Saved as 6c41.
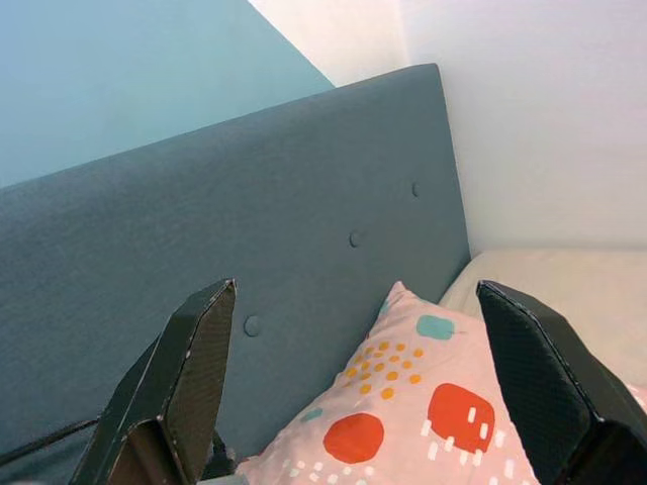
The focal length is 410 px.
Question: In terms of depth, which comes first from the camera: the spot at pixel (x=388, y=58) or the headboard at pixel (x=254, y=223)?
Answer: The headboard at pixel (x=254, y=223).

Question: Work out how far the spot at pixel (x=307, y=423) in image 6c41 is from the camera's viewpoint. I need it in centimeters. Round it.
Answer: 45 cm.

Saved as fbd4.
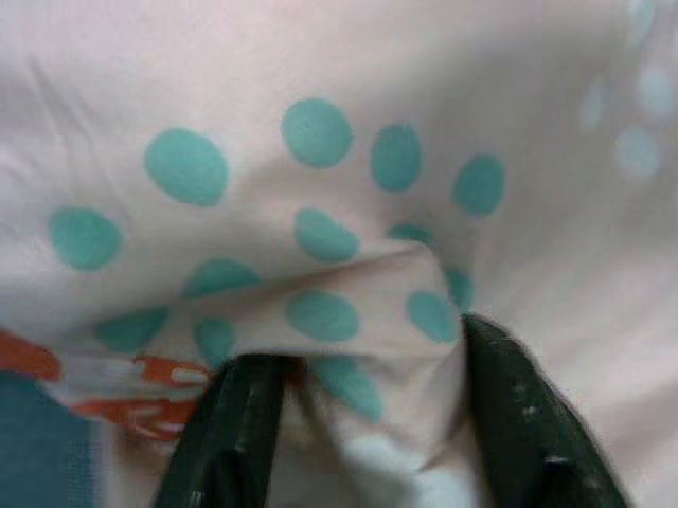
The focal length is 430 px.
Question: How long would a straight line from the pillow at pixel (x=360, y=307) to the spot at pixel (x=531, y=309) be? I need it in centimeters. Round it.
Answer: 6 cm.

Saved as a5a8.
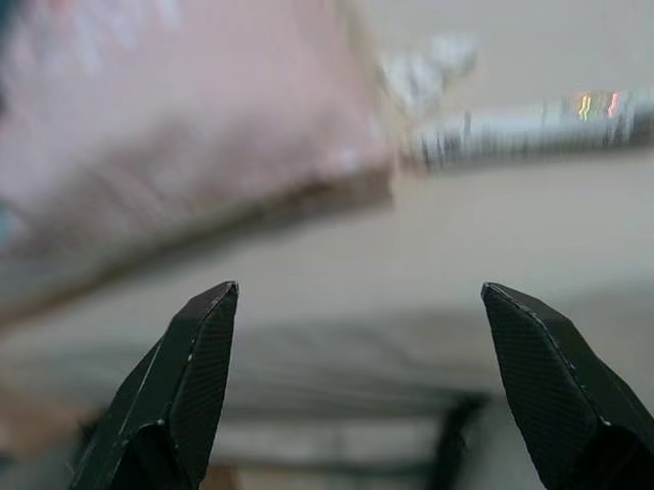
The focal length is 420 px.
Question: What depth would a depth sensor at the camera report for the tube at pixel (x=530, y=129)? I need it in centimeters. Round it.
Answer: 24 cm.

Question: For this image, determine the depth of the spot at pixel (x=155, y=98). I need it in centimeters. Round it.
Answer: 21 cm.

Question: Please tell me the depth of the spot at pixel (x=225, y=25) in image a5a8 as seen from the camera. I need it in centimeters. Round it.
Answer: 24 cm.

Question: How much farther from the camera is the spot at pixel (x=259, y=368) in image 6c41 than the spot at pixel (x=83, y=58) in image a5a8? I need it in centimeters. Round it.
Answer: 26 cm.

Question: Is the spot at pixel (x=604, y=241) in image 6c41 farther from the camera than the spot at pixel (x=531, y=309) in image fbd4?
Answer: Yes.

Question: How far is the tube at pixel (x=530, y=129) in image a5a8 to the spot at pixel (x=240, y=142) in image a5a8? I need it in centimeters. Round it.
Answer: 16 cm.

